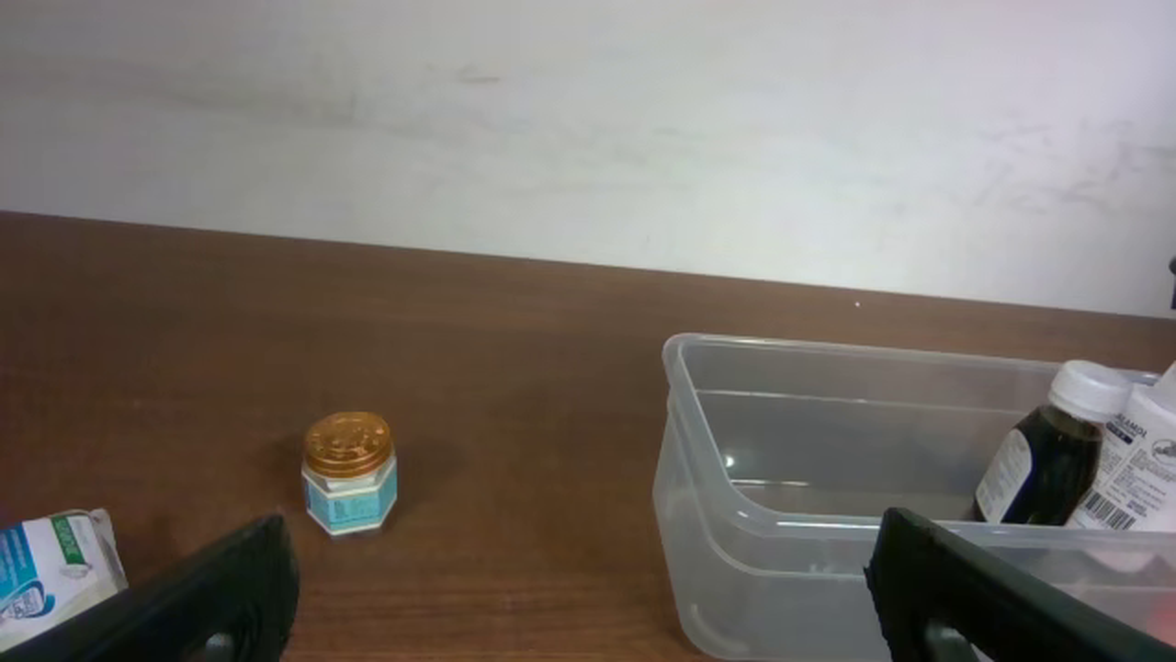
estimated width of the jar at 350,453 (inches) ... 1.7
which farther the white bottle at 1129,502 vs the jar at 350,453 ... white bottle
